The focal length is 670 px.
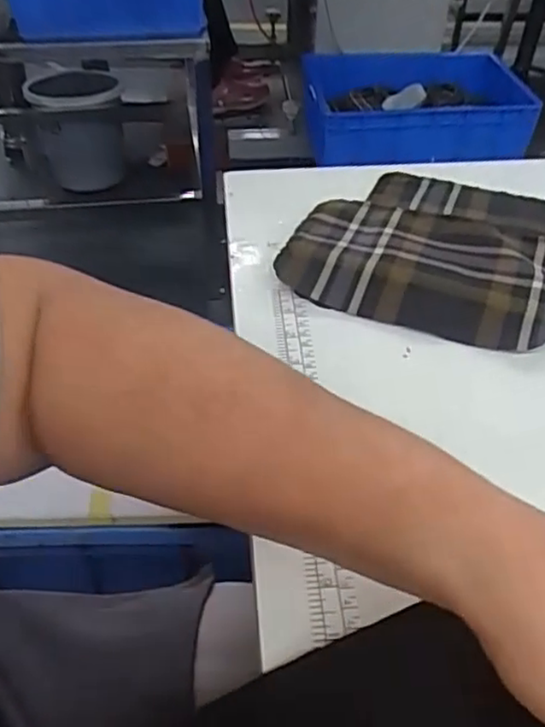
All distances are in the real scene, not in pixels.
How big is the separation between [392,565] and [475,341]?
25.1 centimetres

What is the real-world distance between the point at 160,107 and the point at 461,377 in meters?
1.72

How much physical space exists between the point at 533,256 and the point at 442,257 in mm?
68

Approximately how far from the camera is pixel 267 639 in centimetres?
30.1

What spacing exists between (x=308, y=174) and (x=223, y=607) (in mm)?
361

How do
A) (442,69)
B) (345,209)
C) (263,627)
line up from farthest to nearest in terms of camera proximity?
(442,69)
(345,209)
(263,627)

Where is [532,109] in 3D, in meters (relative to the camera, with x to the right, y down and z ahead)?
(0.594, -0.578, 1.529)

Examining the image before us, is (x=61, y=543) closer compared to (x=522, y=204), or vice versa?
(x=522, y=204)

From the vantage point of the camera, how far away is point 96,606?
45.9cm

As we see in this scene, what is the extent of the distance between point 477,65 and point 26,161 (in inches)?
53.07

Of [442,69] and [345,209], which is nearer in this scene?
[345,209]

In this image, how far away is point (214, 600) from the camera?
0.43m

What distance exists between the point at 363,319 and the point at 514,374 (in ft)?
0.34

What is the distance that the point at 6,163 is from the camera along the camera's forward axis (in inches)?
83.84

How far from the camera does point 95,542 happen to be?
0.73 meters

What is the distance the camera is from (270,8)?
8.026ft

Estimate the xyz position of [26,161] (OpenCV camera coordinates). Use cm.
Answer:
(-75.4, -61.9, 207.8)

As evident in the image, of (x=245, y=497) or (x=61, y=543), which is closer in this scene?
(x=245, y=497)

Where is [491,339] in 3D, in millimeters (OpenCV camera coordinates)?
(144, -15, 440)

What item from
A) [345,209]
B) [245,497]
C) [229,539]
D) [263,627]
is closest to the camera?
[245,497]

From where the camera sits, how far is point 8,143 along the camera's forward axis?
204.6 centimetres

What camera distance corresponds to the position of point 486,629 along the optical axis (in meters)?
0.20

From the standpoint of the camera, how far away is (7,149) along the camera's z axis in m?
2.06
